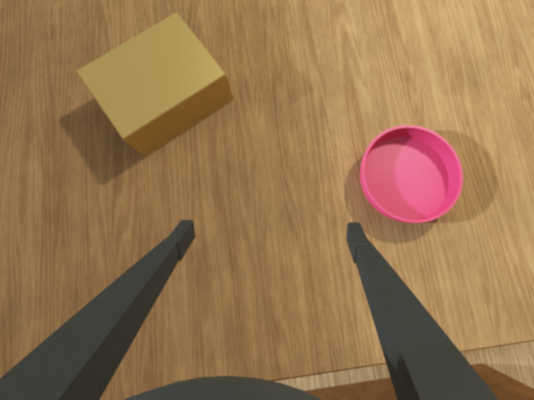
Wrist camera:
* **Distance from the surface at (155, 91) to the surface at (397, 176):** 23.5 cm
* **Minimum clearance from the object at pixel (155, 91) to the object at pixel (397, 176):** 14.3 cm
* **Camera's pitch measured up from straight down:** 13 degrees
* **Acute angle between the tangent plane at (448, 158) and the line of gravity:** 9 degrees
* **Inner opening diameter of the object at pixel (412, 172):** 8.9 cm
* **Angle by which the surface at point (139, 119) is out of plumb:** 90 degrees
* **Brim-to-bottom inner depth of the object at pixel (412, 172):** 1.6 cm
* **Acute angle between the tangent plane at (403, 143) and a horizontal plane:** 0 degrees
